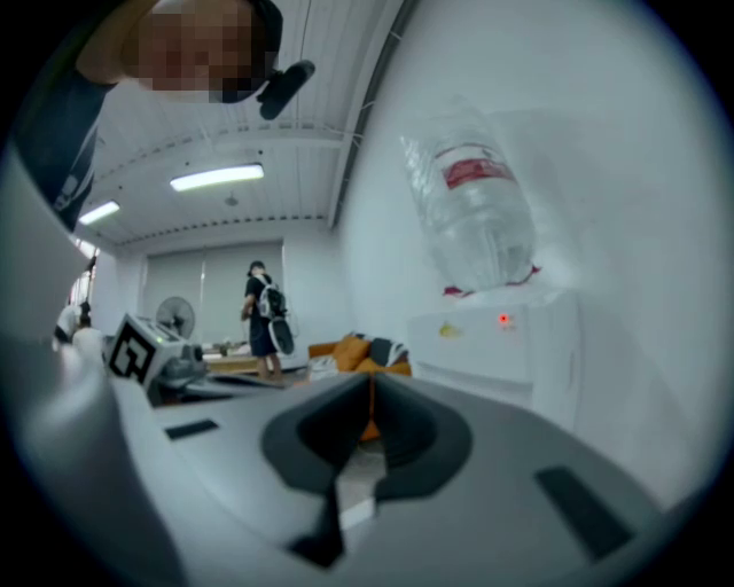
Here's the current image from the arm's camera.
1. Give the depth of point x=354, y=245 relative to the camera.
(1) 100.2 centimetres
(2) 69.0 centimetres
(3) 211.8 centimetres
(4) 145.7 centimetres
3
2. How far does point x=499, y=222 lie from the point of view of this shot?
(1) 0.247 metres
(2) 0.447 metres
1
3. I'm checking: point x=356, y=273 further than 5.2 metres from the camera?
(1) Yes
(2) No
2
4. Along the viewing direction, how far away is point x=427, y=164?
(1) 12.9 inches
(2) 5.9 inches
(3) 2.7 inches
1
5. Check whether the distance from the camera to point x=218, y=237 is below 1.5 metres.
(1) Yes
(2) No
2
